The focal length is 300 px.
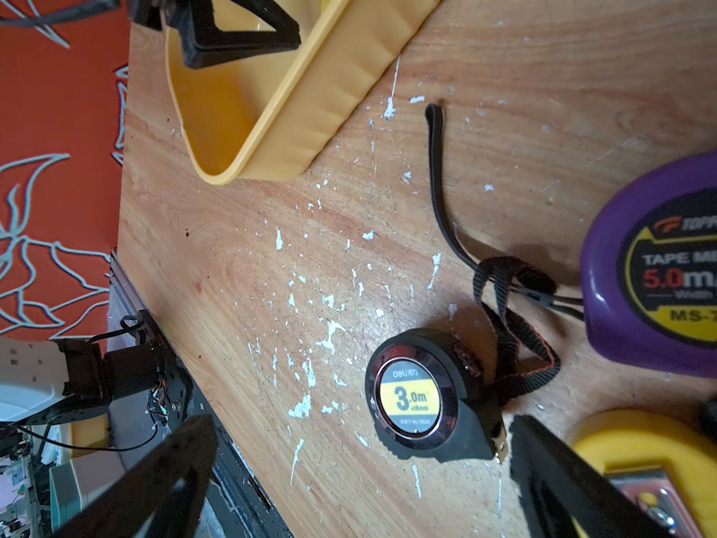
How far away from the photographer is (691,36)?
10.7 centimetres

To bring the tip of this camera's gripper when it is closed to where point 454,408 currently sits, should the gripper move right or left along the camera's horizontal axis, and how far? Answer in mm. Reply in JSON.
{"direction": "right", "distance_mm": 40}

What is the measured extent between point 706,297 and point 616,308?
0.070 feet

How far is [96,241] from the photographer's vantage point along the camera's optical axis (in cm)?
61.8

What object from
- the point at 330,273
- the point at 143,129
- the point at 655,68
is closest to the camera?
the point at 655,68

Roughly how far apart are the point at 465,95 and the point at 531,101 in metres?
0.034

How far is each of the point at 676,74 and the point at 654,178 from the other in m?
0.054

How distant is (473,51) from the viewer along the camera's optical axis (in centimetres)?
15.6

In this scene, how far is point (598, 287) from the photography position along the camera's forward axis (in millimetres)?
103

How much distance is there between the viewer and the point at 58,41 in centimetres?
47.7

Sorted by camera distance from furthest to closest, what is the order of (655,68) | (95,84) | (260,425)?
1. (95,84)
2. (260,425)
3. (655,68)

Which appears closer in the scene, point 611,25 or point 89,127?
point 611,25

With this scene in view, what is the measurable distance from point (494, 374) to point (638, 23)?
0.513 feet

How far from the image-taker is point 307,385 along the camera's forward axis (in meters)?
0.259

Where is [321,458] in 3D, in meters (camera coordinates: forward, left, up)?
(0.253, 0.030, -0.146)

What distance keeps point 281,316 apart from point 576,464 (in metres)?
0.240

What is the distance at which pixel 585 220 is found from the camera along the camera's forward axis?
131 millimetres

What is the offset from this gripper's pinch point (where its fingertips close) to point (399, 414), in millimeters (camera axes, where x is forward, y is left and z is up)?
(58, -17, -20)

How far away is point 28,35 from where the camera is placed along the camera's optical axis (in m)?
0.456

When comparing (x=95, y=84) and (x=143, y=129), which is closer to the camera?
(x=143, y=129)

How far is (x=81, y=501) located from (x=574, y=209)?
2.876ft

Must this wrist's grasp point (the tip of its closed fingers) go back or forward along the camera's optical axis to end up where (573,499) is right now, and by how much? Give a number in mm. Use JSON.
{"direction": "back", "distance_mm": 29}

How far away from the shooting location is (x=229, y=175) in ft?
0.663

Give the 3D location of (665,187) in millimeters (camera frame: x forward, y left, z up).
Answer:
(90, -96, 24)

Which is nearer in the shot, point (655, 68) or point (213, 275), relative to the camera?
point (655, 68)

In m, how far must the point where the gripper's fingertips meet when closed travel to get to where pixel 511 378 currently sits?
0.088

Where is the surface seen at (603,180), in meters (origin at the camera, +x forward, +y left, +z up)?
(0.126, -0.106, 0.036)
